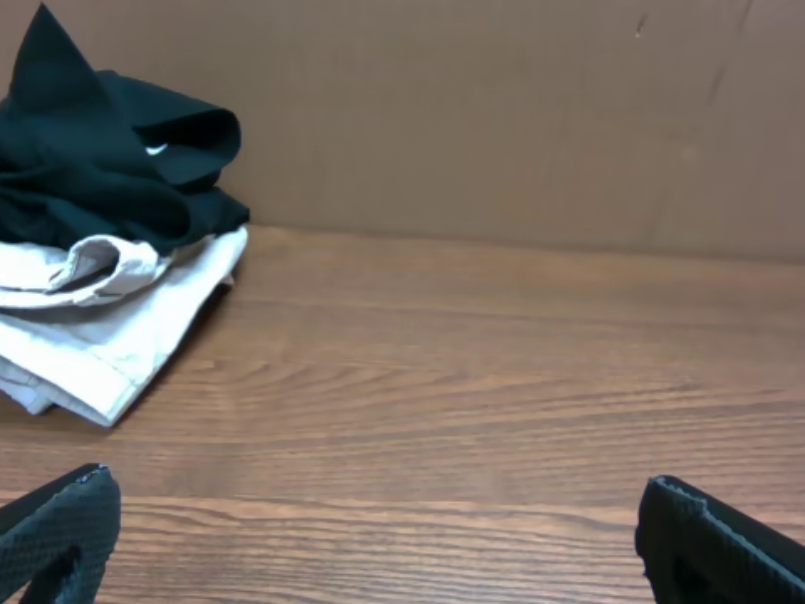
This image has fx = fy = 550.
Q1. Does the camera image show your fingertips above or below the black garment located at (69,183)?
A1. The fingertips appear below the black garment located at (69,183) in the camera image.

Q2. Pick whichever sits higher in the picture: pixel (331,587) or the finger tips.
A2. The finger tips are higher in the picture.

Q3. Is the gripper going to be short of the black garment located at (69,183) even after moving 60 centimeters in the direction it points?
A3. No.

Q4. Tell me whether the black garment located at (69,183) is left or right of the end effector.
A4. Left, no doubt.

